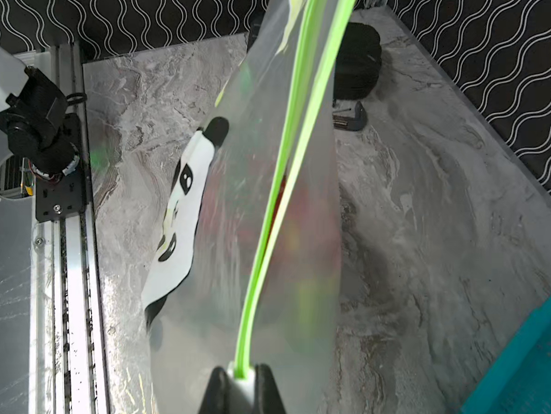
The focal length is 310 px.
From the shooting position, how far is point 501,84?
632 millimetres

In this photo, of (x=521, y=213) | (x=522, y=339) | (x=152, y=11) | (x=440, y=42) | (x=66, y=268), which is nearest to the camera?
(x=522, y=339)

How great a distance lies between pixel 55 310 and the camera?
38.6cm

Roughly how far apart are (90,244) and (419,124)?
0.607 metres

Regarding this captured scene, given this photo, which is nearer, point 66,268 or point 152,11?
point 66,268

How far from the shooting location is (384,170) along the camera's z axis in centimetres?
56.0

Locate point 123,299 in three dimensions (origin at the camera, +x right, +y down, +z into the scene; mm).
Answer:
(-212, 119, 407)

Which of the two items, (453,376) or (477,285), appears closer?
(453,376)

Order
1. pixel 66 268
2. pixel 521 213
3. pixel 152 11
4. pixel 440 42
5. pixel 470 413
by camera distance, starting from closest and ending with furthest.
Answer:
pixel 470 413, pixel 66 268, pixel 521 213, pixel 152 11, pixel 440 42

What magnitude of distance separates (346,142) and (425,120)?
16.9 centimetres

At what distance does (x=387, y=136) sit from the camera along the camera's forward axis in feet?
1.961

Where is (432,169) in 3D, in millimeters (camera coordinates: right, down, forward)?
(269, -61, 574)

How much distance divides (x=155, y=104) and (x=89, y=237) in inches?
10.53

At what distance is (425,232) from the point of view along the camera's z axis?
1.687 feet

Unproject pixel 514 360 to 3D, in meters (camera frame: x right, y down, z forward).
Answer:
(0.237, 0.144, 0.337)

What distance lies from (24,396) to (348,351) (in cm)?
40.2

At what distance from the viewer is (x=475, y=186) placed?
567 mm

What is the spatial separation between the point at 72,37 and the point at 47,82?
32.8cm

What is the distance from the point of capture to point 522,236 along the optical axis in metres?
0.531

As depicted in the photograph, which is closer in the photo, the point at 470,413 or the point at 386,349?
the point at 470,413

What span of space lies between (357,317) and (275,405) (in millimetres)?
389

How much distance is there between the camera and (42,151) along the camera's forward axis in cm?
41.4

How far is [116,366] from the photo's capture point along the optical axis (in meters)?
0.370
